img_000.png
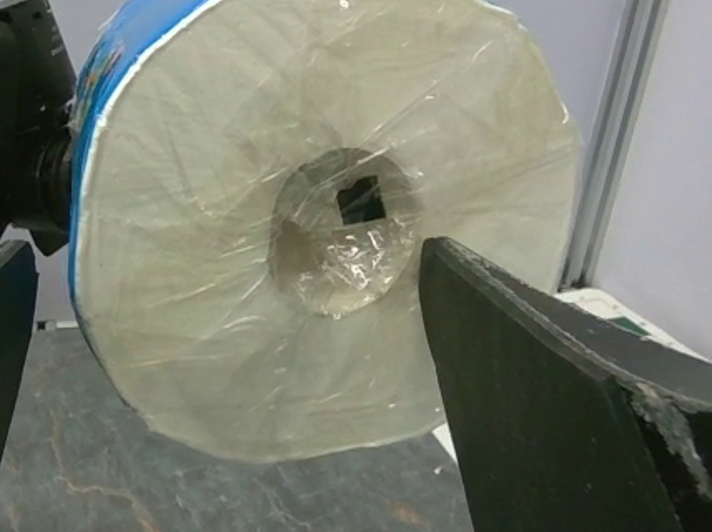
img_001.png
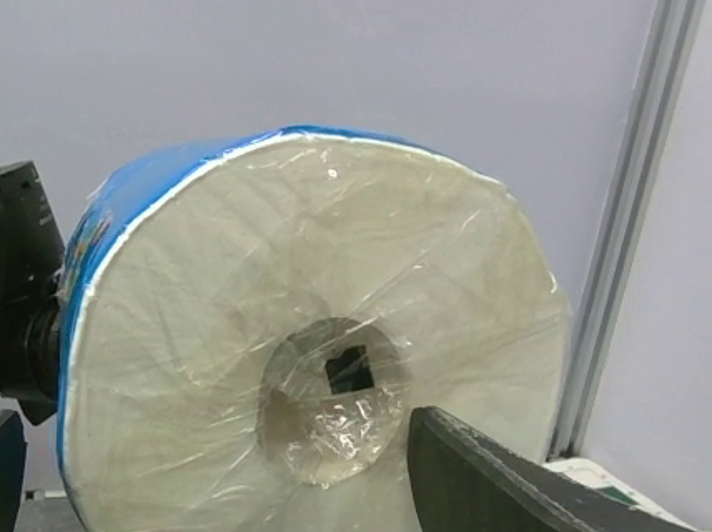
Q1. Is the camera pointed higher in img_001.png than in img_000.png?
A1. yes

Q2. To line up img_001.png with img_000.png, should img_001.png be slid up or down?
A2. up

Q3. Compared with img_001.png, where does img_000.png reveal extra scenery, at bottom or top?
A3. bottom

